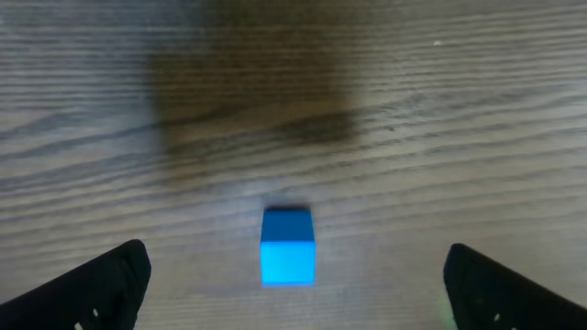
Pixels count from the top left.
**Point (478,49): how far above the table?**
About 0 centimeters.

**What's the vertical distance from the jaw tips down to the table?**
About 6 centimeters.

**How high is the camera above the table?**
About 13 centimeters.

